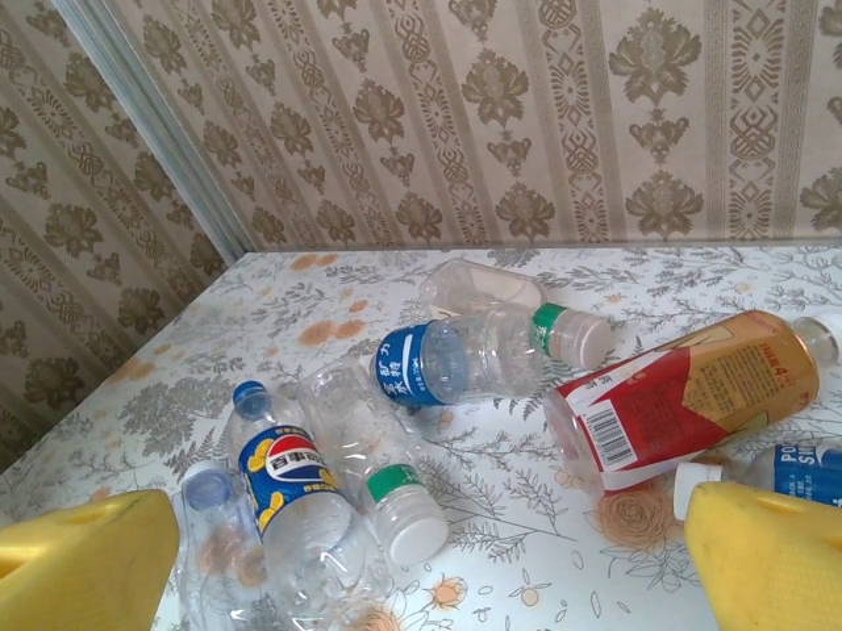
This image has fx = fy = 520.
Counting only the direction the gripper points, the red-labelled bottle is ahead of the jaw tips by 6.3 inches.
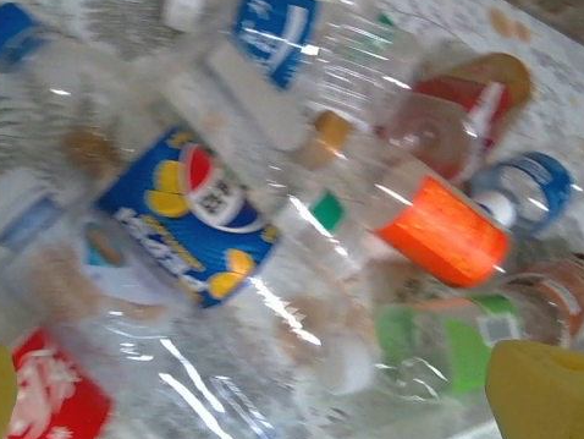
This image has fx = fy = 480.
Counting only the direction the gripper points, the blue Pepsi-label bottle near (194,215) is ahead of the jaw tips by 4.8 inches.
